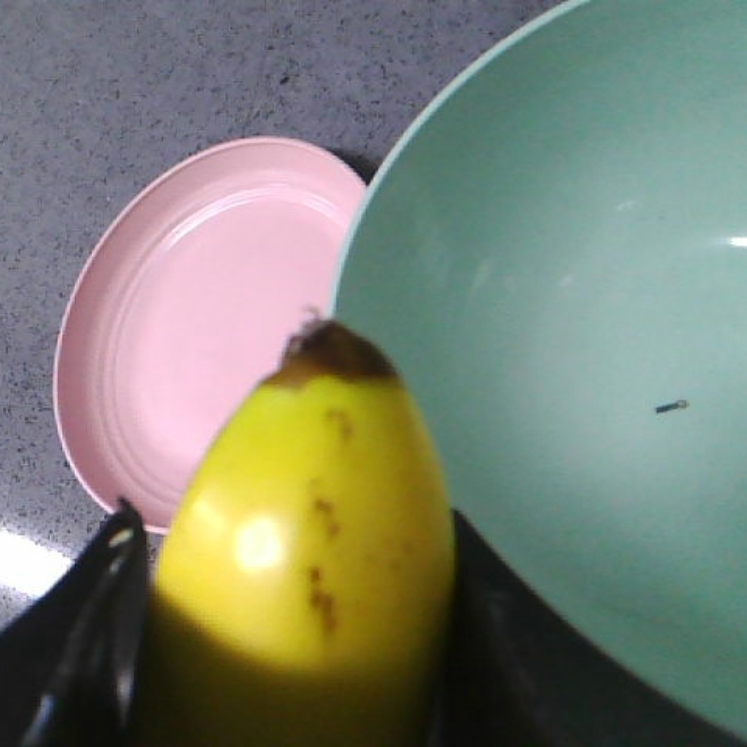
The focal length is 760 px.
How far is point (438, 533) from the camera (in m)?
0.095
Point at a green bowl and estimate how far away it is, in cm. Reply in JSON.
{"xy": [554, 265], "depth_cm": 27.8}
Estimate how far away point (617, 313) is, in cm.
27.6
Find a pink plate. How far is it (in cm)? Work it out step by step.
Location: (195, 288)
Opposite edges: (73, 468), (307, 143)
Span in pixels = √((307 − 73)² + (468 − 143)²) = 400 px
Actual span ≈ 19.5 cm
Distance from the camera = focal length × actual span / span in pixels = 760 × 19.5 / 400 = 37.0 cm
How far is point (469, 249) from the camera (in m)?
0.273
